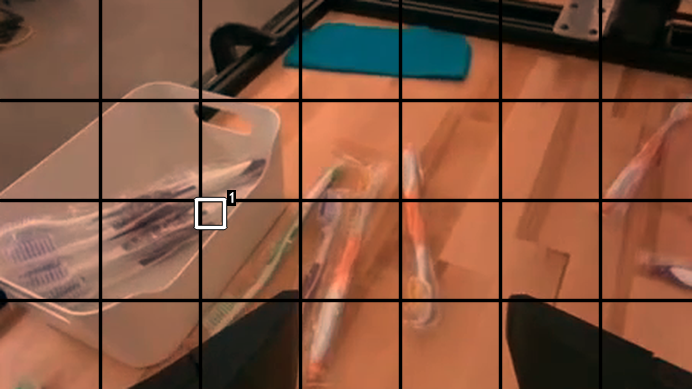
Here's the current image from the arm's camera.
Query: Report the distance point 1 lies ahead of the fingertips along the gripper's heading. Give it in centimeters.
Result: roughly 24.5 cm
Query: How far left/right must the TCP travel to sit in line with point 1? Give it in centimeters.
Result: 11.9 cm left
